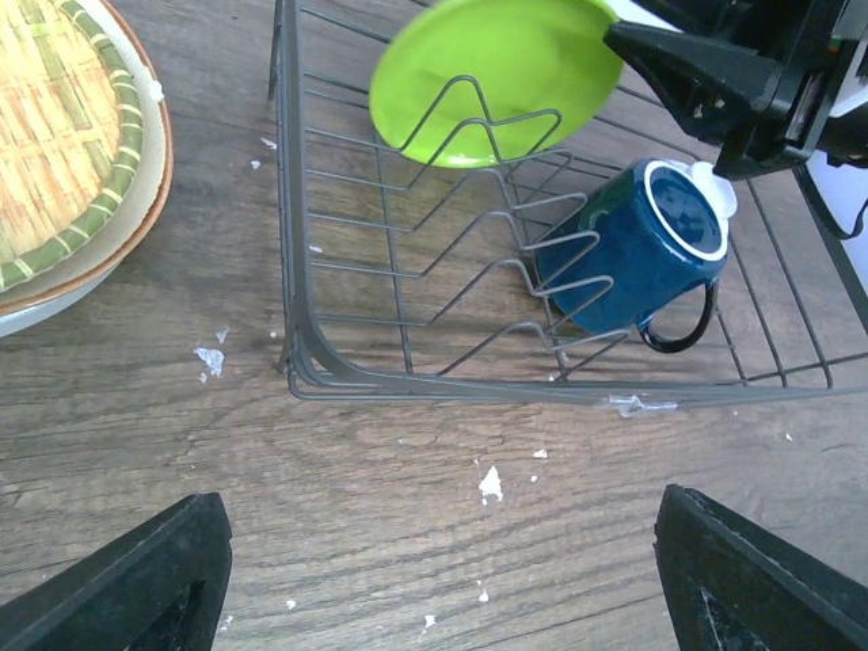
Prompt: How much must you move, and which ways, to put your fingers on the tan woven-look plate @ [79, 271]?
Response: 139mm to the left, then 7mm up, then 121mm forward

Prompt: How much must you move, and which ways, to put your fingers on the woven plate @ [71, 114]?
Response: 156mm to the left, then 61mm up, then 168mm forward

